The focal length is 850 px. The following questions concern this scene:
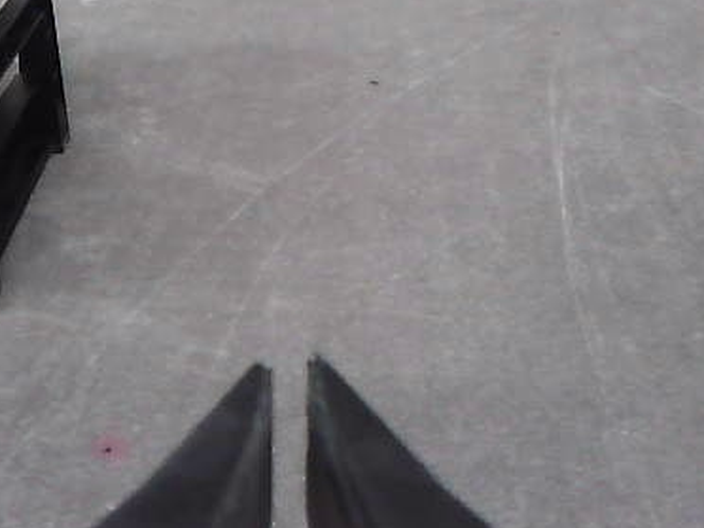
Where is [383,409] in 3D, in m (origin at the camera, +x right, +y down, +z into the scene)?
(0.009, 0.045, 0.274)

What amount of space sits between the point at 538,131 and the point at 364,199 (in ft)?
0.361

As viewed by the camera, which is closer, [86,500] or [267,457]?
[267,457]

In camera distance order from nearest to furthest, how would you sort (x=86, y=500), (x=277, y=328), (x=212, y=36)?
(x=86, y=500) → (x=277, y=328) → (x=212, y=36)

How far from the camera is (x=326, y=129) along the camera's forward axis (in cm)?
40.6

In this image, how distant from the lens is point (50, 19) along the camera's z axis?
1.119 ft

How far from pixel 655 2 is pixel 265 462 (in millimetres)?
544

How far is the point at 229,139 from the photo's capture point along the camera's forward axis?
392 mm

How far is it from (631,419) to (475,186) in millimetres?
131

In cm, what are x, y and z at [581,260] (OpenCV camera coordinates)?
(8.9, -0.2, 34.3)

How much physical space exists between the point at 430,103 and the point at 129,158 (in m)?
0.156

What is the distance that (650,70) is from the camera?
485mm

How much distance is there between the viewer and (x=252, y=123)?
1.328 ft

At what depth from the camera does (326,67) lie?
45.9 centimetres

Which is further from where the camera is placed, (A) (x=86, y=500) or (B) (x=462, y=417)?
(B) (x=462, y=417)

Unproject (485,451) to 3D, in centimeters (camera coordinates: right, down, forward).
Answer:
(3.9, 5.5, 26.5)

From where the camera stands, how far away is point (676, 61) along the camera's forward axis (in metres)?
0.496

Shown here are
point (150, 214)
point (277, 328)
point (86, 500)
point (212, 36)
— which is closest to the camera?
point (86, 500)

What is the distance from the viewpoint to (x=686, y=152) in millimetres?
415

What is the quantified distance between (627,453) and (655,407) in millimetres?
23

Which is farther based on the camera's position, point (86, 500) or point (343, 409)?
point (86, 500)

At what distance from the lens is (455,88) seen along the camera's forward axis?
45.0 cm

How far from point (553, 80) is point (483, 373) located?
23.2 cm
